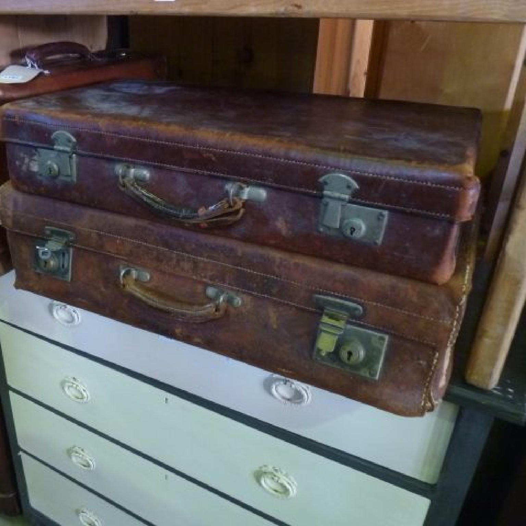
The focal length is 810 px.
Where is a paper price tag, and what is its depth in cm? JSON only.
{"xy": [15, 75], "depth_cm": 116.8}
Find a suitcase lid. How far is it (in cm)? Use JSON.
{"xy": [268, 140], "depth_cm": 89.3}
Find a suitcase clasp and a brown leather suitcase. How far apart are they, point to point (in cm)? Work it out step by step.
Suitcase clasp: pixel (347, 339), depth ≈ 90.6 cm
Brown leather suitcase: pixel (259, 169), depth ≈ 89.9 cm
Gap in the image plane ≈ 21.4 cm
Depth gap = 90.6 − 89.9 = 0.7 cm
Straight-line distance = √(gap in the image plane² + depth gap²) = √(21.4² + 0.7²) = 21.4 cm
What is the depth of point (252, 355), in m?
0.988
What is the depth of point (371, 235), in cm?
86.0
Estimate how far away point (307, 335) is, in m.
0.936
